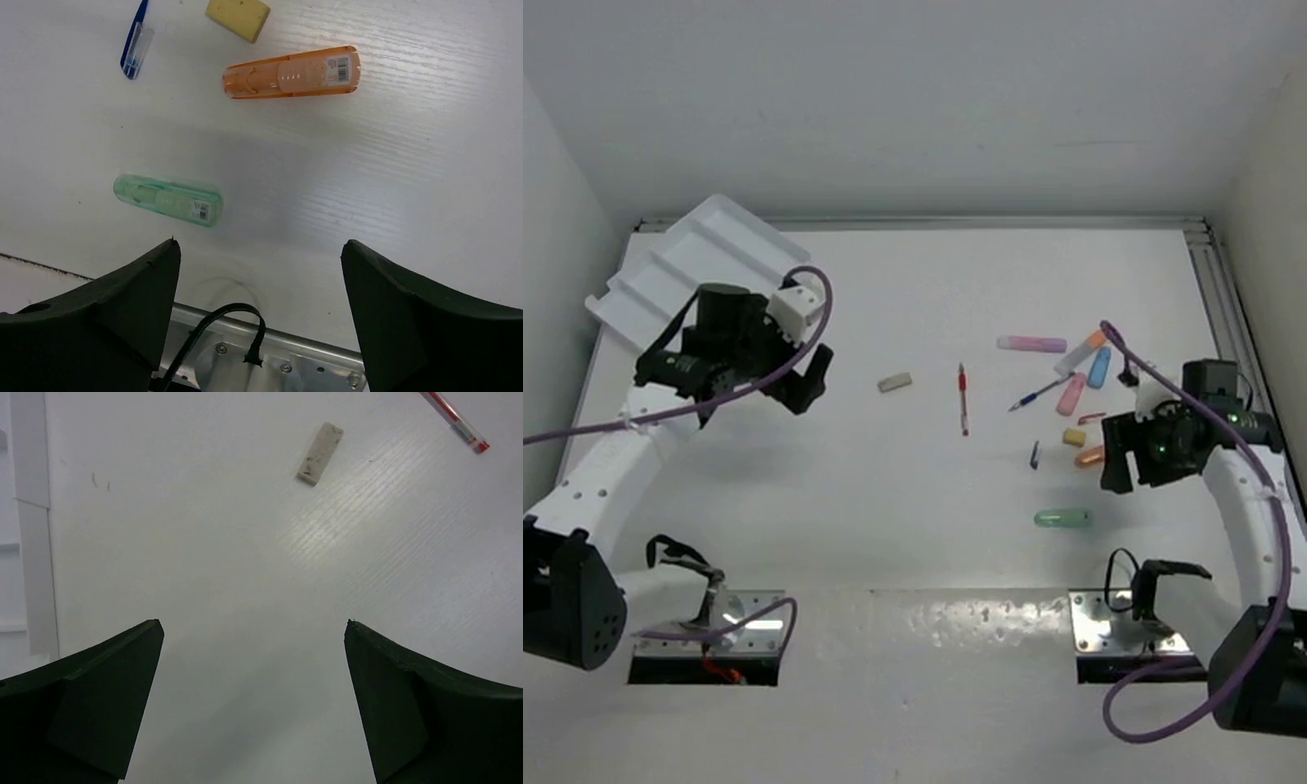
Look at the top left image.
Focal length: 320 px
(1) Distance of the orange marker @ (291,74) from camera < 16 inches?
Solution: Yep.
(2) Distance of the point at (178,246) from camera < 10 inches?
Solution: Yep.
(3) Distance of the beige eraser @ (237,17) from camera < 20 inches?
Solution: Yep.
(4) Distance of the point at (330,149) from camera < 5 inches?
Solution: Nope.
(5) Distance of the point at (403,341) from camera < 2 inches?
Solution: Nope.
(6) Distance of the point at (297,255) from camera < 4 inches?
Solution: Nope.
(7) Check: the point at (160,81) nearer than 4.8 inches to camera?
Solution: Nope.
(8) How far back from the lens is the point at (105,67) in inches?
Solution: 8.9 inches.
